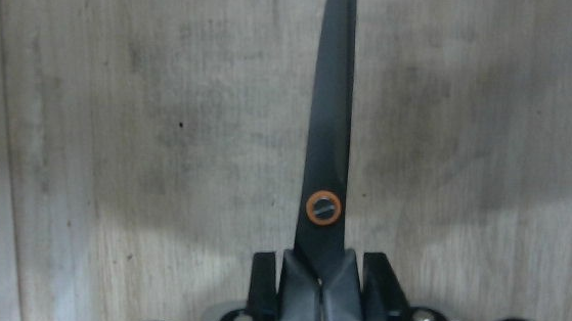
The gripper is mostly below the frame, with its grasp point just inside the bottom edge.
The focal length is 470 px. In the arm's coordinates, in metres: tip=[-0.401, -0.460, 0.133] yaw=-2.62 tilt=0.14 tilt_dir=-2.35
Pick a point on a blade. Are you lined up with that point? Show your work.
Blade: pixel (318, 244)
Where the gripper would land: (318, 316)
Error right in the picture ≈ -0.004 m
Error up in the picture ≈ 0.030 m
Picture right, in the arm's axes = (cos(yaw), sin(yaw)) = (cos(-2.62), sin(-2.62)) = (-0.867, -0.498)
Picture up, in the arm's axes = (-sin(yaw), cos(yaw)) = (0.498, -0.867)
Move = error right × picture right + error up × picture up = -0.004 × (-0.867, -0.498) + 0.030 × (0.498, -0.867) = (0.018, -0.024) m
Goal = tip + move = (-0.401, -0.460) + (0.018, -0.024) = (-0.383, -0.484) m
Length of the move = √(0.018² + (-0.024)²) = 0.030 m
Lined up (within 0.02 m)? 0.030 ≥ 0.02, so no
